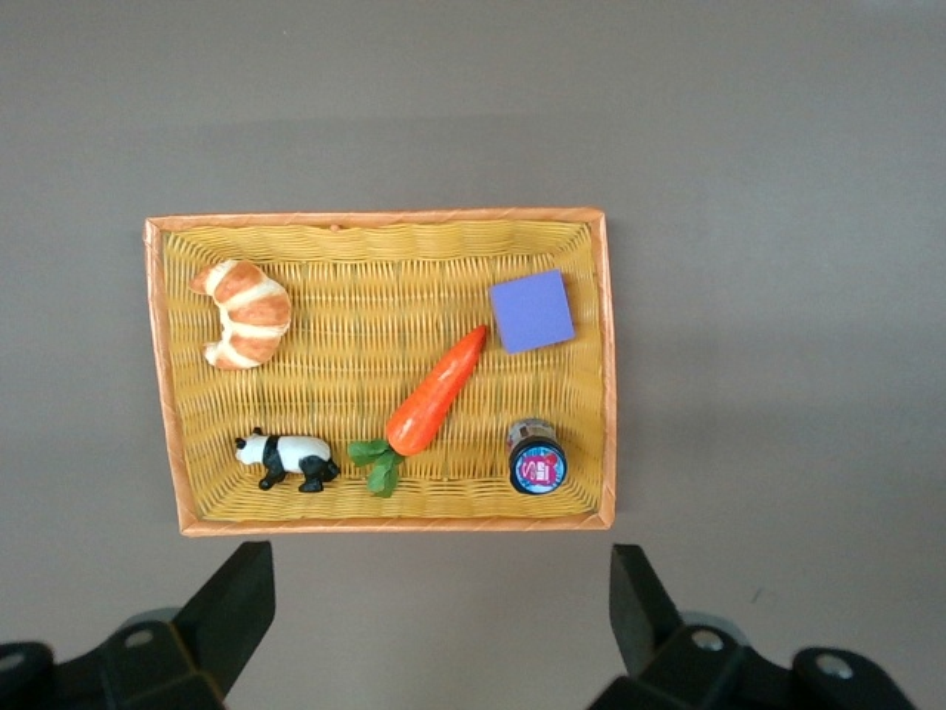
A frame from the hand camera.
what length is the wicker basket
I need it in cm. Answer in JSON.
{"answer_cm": 39.5}
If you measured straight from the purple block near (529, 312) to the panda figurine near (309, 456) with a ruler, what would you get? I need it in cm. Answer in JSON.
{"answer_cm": 24.3}
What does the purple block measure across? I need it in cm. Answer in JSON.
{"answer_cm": 6.2}
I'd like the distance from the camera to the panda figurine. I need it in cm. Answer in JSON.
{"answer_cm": 53.3}
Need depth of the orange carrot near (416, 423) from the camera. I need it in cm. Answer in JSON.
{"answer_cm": 52.3}
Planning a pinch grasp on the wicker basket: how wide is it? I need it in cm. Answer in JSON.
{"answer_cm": 27.6}
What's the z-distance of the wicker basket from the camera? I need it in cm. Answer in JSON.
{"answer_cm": 54.9}
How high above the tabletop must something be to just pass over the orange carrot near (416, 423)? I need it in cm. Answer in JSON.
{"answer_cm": 4.5}
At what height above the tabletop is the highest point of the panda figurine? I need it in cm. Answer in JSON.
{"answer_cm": 3.9}
